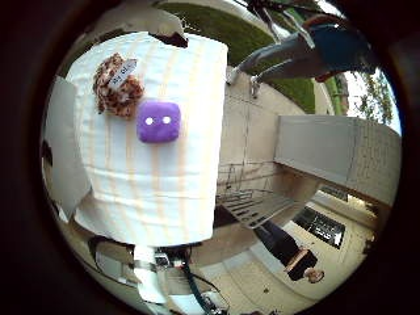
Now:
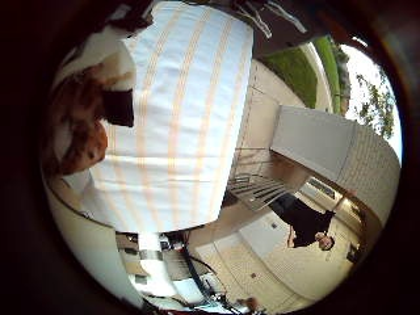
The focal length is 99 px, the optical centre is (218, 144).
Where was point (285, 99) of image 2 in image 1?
[284, 108]
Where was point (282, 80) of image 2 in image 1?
[279, 91]
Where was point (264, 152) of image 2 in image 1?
[268, 166]
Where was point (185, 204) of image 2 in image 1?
[174, 220]
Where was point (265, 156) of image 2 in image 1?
[270, 169]
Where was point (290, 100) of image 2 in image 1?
[289, 109]
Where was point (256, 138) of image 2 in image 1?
[258, 152]
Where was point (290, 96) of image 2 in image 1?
[289, 105]
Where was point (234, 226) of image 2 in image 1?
[244, 244]
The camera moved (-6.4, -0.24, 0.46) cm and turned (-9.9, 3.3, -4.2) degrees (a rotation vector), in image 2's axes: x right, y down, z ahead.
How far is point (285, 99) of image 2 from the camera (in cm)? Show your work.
Match in image 1: (284, 108)
Lens distortion: too large to triangulate
Depth ≈ 145.3 cm
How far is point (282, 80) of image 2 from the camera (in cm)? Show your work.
Match in image 1: (279, 91)
Lens distortion: too large to triangulate
Depth ≈ 128.9 cm
